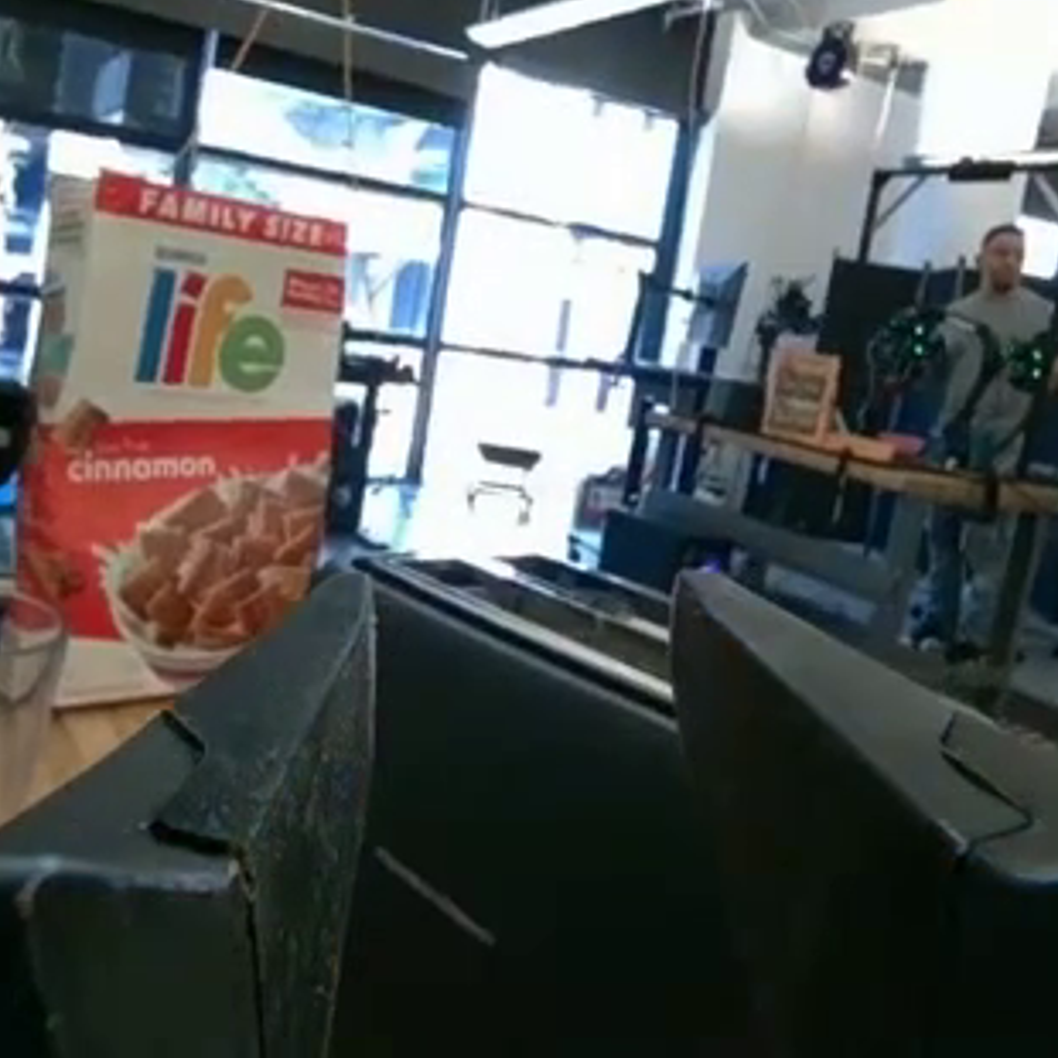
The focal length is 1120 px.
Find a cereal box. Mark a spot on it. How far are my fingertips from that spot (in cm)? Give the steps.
Where the fingertips would meet: at (552, 637), depth ≈ 10.9 cm
Cereal box: at (186, 363), depth ≈ 69.2 cm
Forward = object depth - fingertip depth = 69.2 - 10.9 = 58.3 cm
Right of the fingertips ≈ -17.1 cm
Down from the fingertips ≈ -7.1 cm
Distance = √(forward² + right² + down²) = √(58.3² + (-17.1)² + (-7.1)²) = 61.2 cm
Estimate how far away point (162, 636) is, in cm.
69.5
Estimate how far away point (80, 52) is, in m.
4.864
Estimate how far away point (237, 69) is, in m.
5.164
